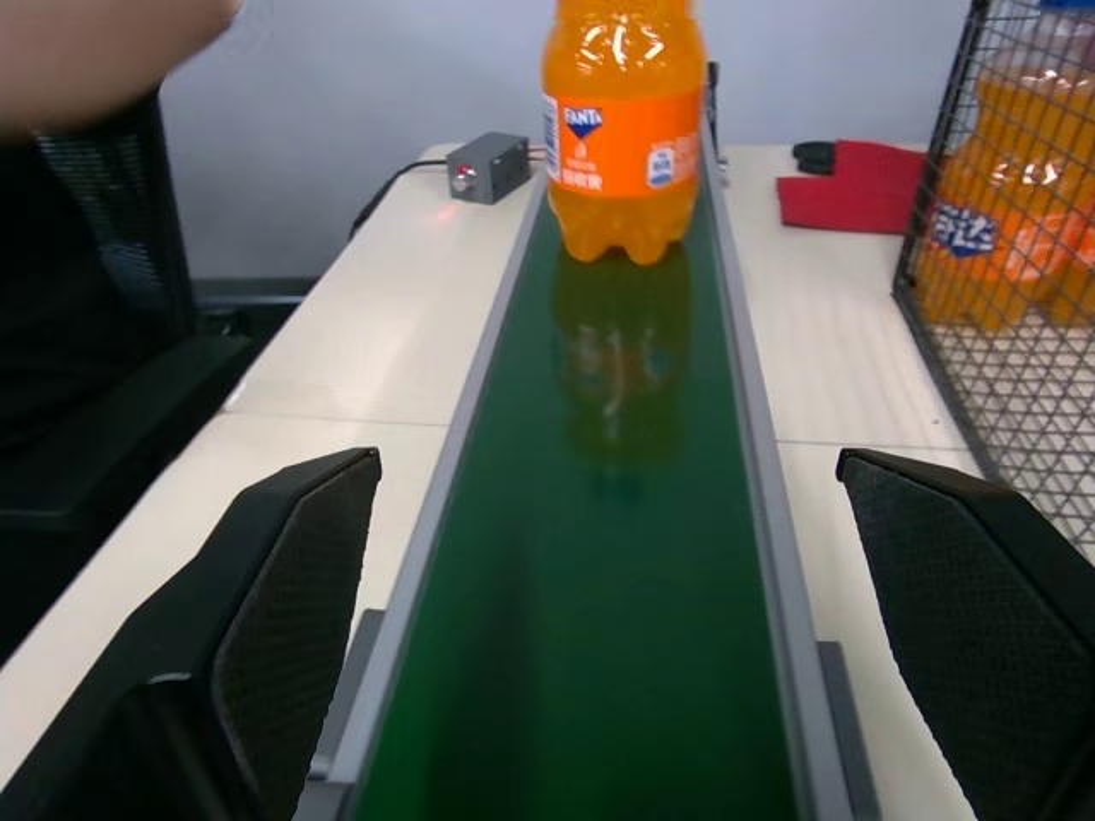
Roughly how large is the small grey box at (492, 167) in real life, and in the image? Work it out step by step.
True size ≈ 6.9 cm
Edge pixels: (447, 174), (530, 163)
Size in pixels = sqrt((530 - 447)^2 + (174 - 163)^2) = 84 px
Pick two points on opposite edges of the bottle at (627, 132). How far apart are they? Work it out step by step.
True size ≈ 6.1 cm
Edge pixels: (546, 132), (698, 132)
Size in pixels = 698 - 546 = 152 px
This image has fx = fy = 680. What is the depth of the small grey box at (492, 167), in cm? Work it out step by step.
Depth = focal length * true size / size in pixels = 680 * 6.9 / 84 = 55.9 cm
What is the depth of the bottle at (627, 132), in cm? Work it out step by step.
Depth = focal length * true size / size in pixels = 680 * 6.1 / 152 = 27.3 cm
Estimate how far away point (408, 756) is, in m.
0.131
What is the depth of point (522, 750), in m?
0.131
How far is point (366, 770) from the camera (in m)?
0.129
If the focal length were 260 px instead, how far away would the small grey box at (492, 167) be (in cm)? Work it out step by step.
Depth = focal length * true size / size in pixels = 260 * 6.9 / 84 = 21.4 cm
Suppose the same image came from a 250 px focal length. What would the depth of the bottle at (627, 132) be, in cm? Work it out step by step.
Depth = focal length * true size / size in pixels = 250 * 6.1 / 152 = 10.0 cm
